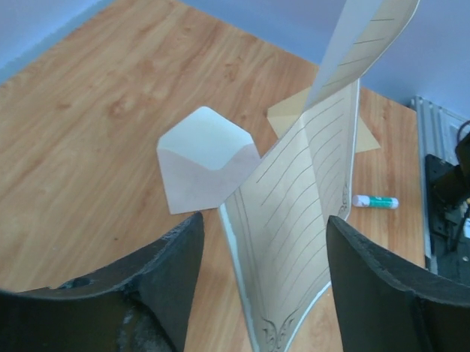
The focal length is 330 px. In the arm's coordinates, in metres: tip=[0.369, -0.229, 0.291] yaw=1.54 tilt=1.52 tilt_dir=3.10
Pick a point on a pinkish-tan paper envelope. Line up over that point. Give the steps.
Pinkish-tan paper envelope: pixel (207, 151)
Where the gripper would land: (201, 337)
Error right in the image ~ -0.025 m
Error up in the image ~ 0.265 m
Image right, in the arm's axes = (cos(yaw), sin(yaw)) = (cos(1.54), sin(1.54)) = (0.031, 1.000)
Image up, in the arm's axes = (-sin(yaw), cos(yaw)) = (-1.000, 0.031)
Move = error right * image right + error up * image up = -0.025 * (0.031, 1.000) + 0.265 * (-1.000, 0.031) = (-0.266, -0.017) m
Target = tip + move = (0.369, -0.229) + (-0.266, -0.017) = (0.103, -0.246) m
Distance to move = sqrt((-0.266)**2 + (-0.017)**2) = 0.267 m
Lined up already (within 0.02 m)? 0.267 >= 0.02, so no
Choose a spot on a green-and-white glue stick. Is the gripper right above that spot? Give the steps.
Green-and-white glue stick: pixel (362, 200)
Where the gripper would land: (201, 337)
Error right in the image ~ 0.236 m
Error up in the image ~ 0.222 m
Image right, in the arm's axes = (cos(yaw), sin(yaw)) = (cos(1.54), sin(1.54)) = (0.031, 1.000)
Image up, in the arm's axes = (-sin(yaw), cos(yaw)) = (-1.000, 0.031)
Move = error right * image right + error up * image up = 0.236 * (0.031, 1.000) + 0.222 * (-1.000, 0.031) = (-0.215, 0.243) m
Target = tip + move = (0.369, -0.229) + (-0.215, 0.243) = (0.154, 0.014) m
Distance to move = sqrt((-0.215)**2 + 0.243**2) = 0.324 m
Lined up (within 0.02 m)? 0.324 >= 0.02, so no
